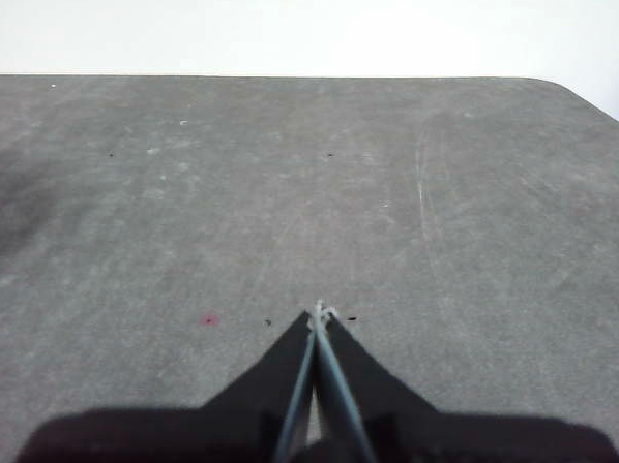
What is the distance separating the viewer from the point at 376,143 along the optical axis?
529 millimetres

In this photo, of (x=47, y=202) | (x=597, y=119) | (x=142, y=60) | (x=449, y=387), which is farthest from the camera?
(x=142, y=60)

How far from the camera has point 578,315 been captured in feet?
1.002

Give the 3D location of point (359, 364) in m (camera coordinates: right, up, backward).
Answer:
(0.010, -0.028, -0.096)

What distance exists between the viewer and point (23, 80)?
68.9 centimetres

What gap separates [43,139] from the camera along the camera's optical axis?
0.518 metres

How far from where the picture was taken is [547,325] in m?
0.298

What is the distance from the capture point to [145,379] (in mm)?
259

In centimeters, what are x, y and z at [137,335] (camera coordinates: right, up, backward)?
(-10.4, -6.3, -28.5)

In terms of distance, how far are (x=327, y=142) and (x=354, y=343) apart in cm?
44.4

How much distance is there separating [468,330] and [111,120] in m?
0.475

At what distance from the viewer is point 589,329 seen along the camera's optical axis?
0.295 metres

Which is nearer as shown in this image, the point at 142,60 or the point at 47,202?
the point at 47,202

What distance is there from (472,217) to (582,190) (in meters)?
0.131

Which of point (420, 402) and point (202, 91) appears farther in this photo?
point (202, 91)

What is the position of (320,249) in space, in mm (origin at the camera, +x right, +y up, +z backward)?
(8, -14, -360)

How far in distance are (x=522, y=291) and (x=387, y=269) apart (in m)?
0.094

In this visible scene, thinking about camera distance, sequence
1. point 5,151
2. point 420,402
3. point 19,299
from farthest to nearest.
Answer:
point 5,151
point 19,299
point 420,402

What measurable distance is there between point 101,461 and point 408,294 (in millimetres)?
283

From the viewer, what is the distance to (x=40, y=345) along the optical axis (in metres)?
0.278

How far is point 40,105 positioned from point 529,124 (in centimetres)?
61.8

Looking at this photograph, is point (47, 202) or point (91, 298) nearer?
point (91, 298)

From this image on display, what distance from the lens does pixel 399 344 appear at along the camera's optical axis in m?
0.282
